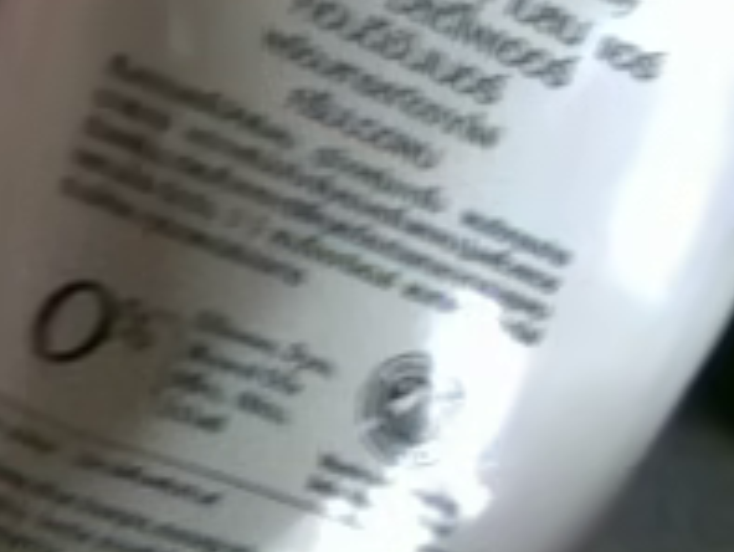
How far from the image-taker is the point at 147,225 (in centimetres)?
8.3

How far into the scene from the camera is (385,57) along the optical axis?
8.5 centimetres

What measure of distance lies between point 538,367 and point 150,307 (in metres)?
0.030

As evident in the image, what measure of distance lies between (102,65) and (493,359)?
36 millimetres

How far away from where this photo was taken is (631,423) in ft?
0.328

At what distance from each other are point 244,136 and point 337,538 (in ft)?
0.100

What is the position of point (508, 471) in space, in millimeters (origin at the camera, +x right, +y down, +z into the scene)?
(11, 15, 95)

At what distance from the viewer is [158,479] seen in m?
0.086

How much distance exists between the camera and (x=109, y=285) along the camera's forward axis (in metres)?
0.084

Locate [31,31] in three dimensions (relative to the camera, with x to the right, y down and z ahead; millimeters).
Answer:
(-24, -17, 82)

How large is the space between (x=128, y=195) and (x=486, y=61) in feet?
0.089

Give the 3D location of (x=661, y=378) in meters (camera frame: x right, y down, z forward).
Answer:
(0.023, 0.008, 0.100)

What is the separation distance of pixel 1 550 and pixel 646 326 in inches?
2.02

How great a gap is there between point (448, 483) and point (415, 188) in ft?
0.074

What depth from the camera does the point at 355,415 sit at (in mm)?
90

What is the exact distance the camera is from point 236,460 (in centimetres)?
8.8

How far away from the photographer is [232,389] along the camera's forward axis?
0.087 metres

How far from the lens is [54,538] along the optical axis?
8.6 centimetres
